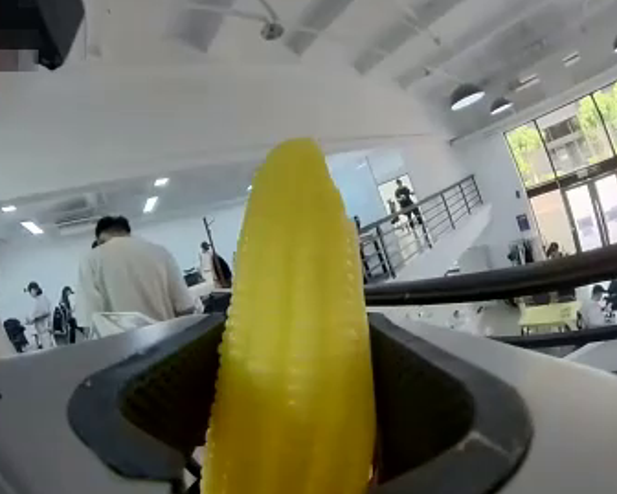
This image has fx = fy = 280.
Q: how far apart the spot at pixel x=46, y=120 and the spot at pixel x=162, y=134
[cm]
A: approximately 105 cm
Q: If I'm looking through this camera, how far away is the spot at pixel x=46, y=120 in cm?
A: approximately 163 cm
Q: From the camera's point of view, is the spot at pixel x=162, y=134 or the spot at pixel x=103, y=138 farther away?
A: the spot at pixel x=162, y=134
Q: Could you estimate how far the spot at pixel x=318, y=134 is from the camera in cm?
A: approximately 347 cm
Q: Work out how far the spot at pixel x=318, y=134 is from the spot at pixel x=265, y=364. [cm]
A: approximately 371 cm
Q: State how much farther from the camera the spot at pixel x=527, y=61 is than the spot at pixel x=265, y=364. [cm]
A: approximately 384 cm
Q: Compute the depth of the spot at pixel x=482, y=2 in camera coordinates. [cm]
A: approximately 262 cm
